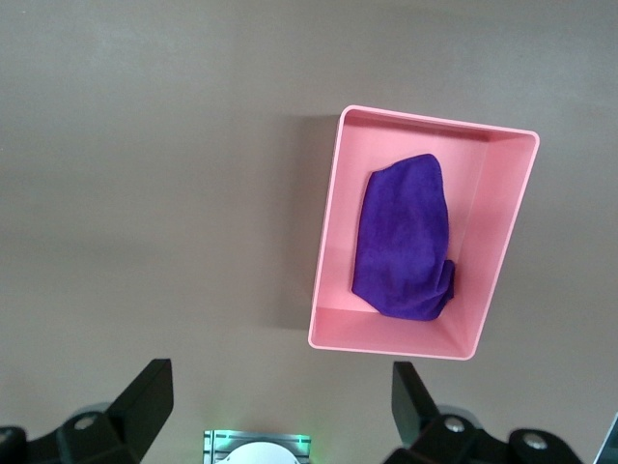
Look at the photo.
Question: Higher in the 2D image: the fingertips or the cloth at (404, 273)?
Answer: the cloth at (404, 273)

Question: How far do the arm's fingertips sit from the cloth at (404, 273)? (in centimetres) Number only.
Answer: 43.7

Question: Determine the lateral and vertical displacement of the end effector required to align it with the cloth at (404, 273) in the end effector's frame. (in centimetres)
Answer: right by 15.7 and down by 4.8

